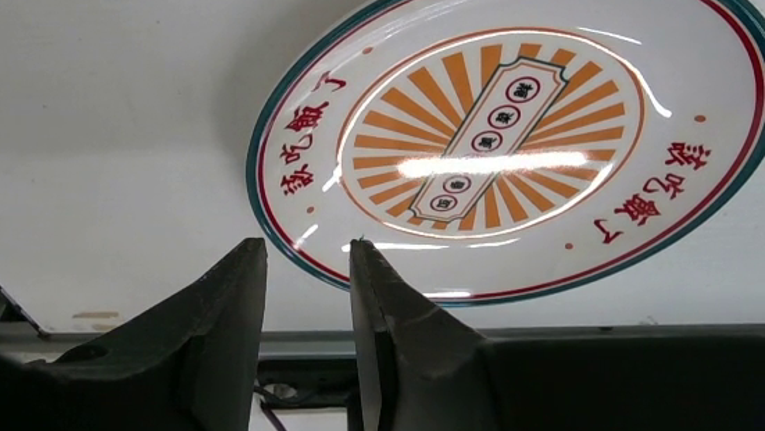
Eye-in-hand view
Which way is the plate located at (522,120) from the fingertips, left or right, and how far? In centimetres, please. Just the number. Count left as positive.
-9

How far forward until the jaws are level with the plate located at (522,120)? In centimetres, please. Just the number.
8

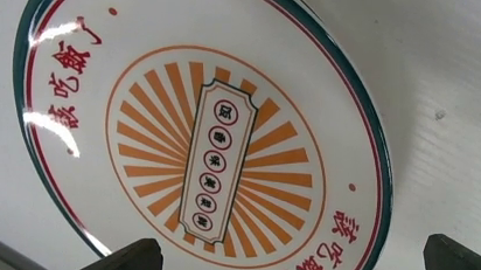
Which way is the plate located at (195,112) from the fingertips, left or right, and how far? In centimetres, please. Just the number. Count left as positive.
4

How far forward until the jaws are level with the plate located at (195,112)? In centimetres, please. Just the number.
7

